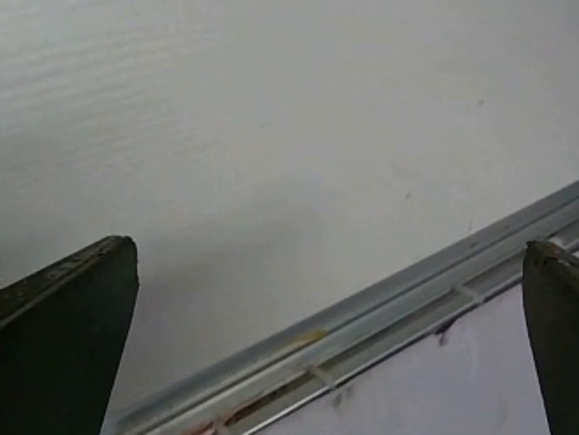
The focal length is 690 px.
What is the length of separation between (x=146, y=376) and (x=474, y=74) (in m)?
0.20

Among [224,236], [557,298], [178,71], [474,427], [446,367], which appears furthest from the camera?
[474,427]

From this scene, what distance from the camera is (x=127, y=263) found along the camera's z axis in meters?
0.15

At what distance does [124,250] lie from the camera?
149mm

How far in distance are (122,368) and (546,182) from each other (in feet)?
0.79

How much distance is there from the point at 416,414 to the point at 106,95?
22.9 cm

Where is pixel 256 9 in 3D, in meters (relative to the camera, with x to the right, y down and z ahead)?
(-0.013, -0.081, 0.267)

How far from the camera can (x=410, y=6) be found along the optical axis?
299 mm

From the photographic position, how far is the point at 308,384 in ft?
1.08

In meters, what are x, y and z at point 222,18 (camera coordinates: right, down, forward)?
(-0.025, -0.076, 0.261)

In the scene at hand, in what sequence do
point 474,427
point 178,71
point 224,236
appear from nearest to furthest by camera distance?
point 178,71 → point 224,236 → point 474,427

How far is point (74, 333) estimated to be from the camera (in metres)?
0.12

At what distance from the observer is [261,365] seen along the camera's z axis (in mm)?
315

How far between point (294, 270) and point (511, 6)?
6.57 inches

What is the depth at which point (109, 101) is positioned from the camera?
0.823 ft

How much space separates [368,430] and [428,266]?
0.09 meters

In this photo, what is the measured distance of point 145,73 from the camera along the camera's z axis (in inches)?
9.98

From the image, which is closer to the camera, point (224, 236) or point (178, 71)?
point (178, 71)

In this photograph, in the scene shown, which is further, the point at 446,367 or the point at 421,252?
the point at 446,367

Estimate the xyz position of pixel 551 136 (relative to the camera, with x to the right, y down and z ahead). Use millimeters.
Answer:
(144, -44, 365)

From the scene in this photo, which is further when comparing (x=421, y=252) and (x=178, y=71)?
(x=421, y=252)

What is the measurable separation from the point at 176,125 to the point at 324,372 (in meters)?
0.14

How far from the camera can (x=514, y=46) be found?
1.099ft
